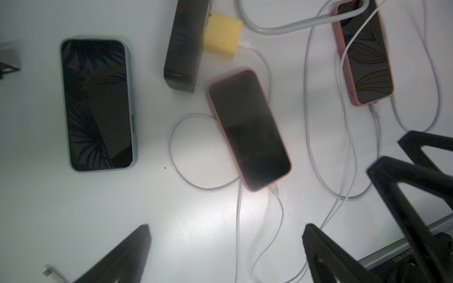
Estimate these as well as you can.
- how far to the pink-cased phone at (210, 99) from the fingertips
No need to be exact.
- 6 in
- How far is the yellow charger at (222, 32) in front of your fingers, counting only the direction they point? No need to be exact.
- 7 in
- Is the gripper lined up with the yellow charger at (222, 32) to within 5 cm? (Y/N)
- N
